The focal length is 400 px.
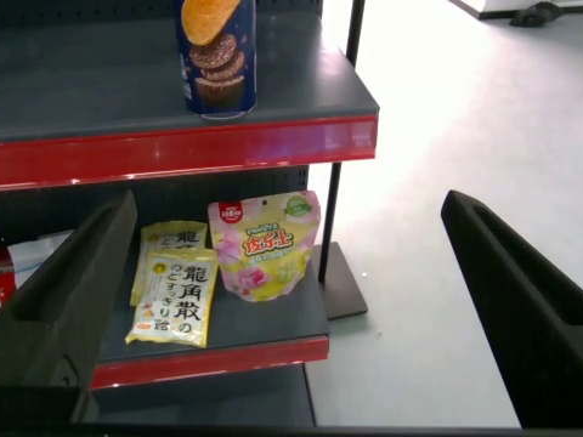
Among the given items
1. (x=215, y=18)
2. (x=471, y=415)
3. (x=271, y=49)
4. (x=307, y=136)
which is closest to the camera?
(x=215, y=18)

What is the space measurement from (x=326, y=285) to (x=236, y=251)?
75.6 cm

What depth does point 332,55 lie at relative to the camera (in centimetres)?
46.0

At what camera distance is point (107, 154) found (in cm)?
33.5

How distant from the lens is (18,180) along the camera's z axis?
328 millimetres

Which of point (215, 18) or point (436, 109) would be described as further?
point (436, 109)

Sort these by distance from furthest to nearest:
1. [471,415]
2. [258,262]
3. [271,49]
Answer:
[471,415] > [258,262] > [271,49]

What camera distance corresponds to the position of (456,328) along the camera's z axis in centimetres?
129.5

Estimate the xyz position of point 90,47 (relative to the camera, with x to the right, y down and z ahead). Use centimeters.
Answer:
(-24.8, -21.1, 47.3)

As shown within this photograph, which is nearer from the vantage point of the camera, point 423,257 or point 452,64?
point 423,257

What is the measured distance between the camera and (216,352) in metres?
0.65

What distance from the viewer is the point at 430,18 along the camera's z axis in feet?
9.57

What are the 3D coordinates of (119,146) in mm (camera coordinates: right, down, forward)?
(-149, -63, 335)

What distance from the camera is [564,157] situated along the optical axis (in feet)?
6.39

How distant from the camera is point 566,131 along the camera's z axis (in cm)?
207.5

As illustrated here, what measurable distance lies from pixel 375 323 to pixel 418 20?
243.5cm

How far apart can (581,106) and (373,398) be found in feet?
6.56

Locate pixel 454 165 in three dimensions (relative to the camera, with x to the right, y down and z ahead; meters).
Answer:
(0.723, -0.236, 1.859)

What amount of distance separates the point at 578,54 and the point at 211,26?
3.06m

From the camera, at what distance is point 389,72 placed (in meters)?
2.38

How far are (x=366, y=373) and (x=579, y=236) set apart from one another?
105.6 cm

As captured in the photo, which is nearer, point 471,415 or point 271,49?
point 271,49

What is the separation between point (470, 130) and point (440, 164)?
33.4 centimetres
